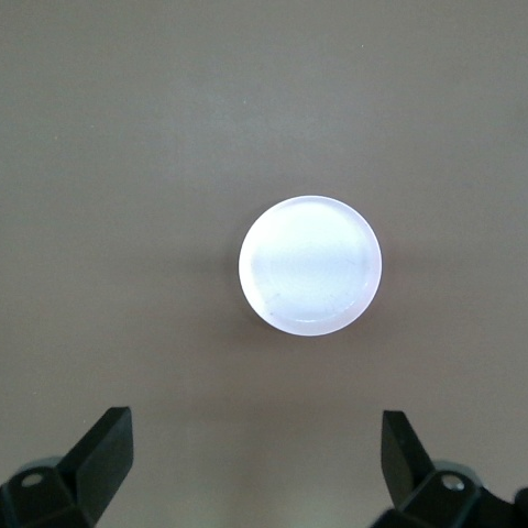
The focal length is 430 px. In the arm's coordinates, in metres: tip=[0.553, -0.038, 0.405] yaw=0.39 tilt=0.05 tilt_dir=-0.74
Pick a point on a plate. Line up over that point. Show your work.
Plate: at (311, 253)
Spot straight below the gripper: (271, 262)
Offset right in the image ≈ 0.053 m
Offset up in the image ≈ 0.012 m
Image right, in the arm's axes = (cos(yaw), sin(yaw)) = (cos(0.39), sin(0.39)) = (0.925, 0.380)
Image up, in the arm's axes = (-sin(yaw), cos(yaw)) = (-0.380, 0.925)
Move = offset right * image right + offset up * image up = 0.053 * (0.925, 0.380) + 0.012 * (-0.380, 0.925) = (0.044, 0.031) m
Goal = tip + move = (0.553, -0.038) + (0.044, 0.031) = (0.597, -0.007) m
Length of the move = sqrt(0.044^2 + 0.031^2) = 0.054 m
Lined up before moving (within 0.02 m)? 0.054 >= 0.02, so no
